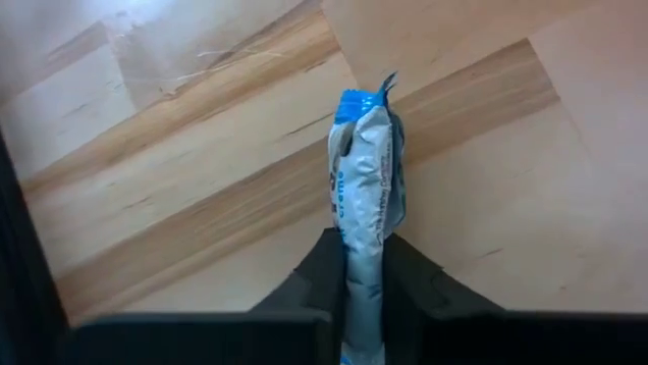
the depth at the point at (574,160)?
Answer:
about 93 millimeters
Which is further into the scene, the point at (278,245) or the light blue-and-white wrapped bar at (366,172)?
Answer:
the point at (278,245)
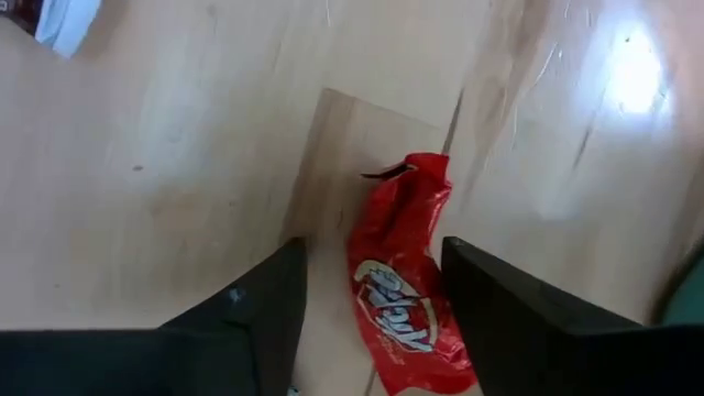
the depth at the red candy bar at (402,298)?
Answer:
about 93 millimeters
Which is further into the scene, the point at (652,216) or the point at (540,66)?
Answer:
the point at (652,216)
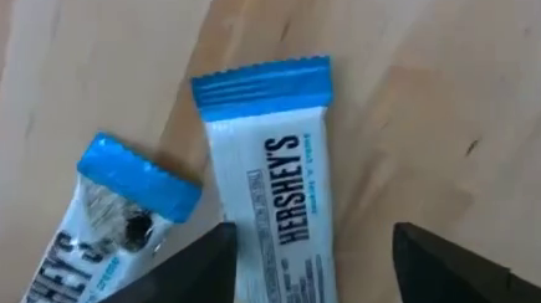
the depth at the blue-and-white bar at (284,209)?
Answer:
about 110 millimeters
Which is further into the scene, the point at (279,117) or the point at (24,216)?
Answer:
the point at (24,216)
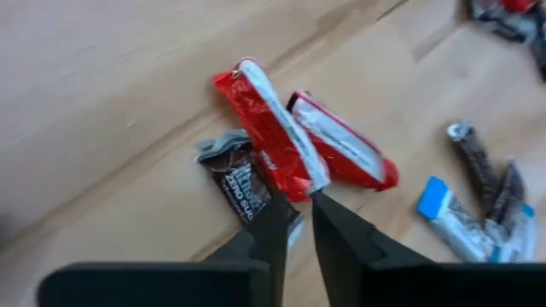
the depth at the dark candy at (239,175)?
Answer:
about 146 millimeters
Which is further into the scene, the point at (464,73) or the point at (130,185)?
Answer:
the point at (464,73)
